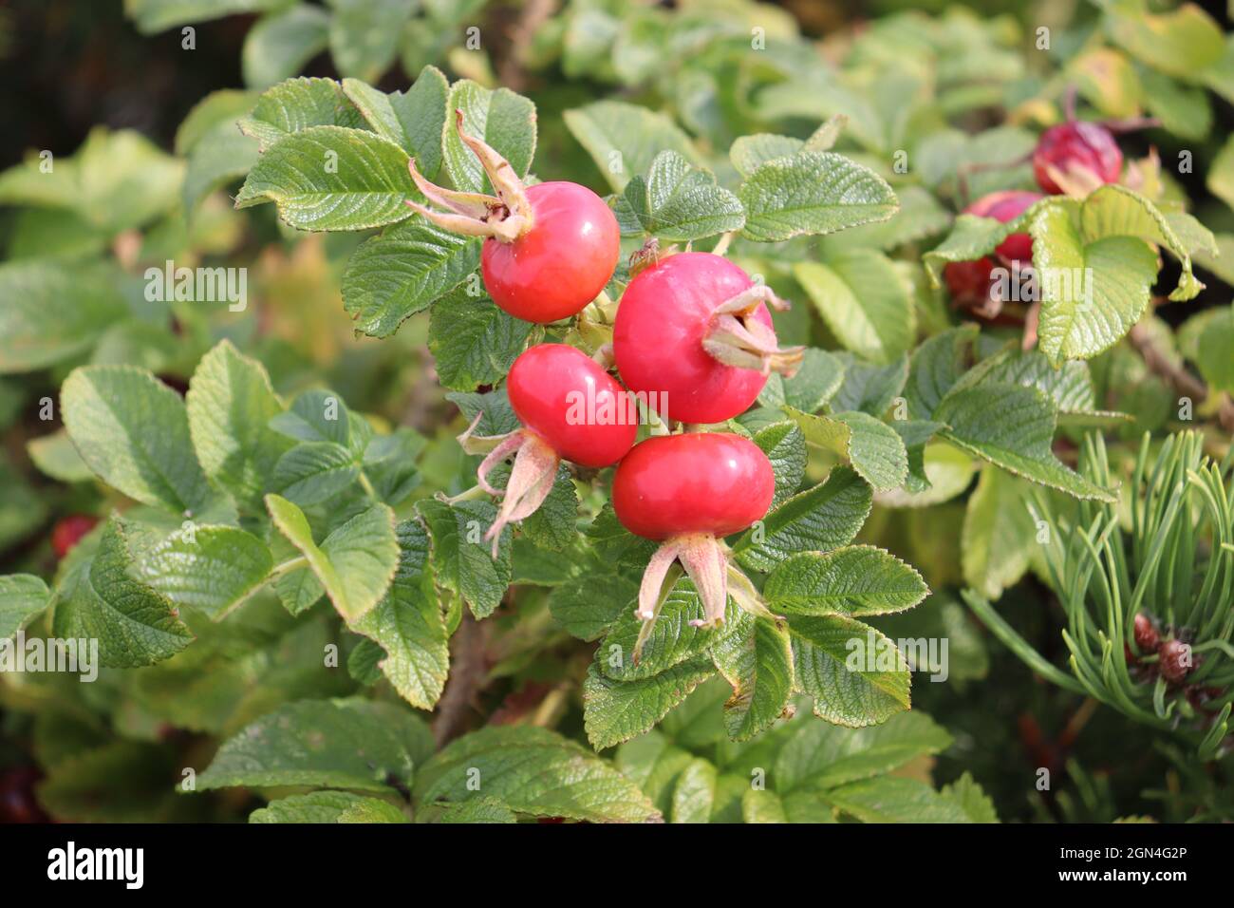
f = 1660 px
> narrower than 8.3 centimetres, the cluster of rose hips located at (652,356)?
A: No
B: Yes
B
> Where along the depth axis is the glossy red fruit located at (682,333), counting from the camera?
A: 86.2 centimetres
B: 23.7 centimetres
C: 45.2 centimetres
B
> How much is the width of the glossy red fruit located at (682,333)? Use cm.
2.5 centimetres.
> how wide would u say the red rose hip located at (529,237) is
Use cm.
2.0 centimetres.
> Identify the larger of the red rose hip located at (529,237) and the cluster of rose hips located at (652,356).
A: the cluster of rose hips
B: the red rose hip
A
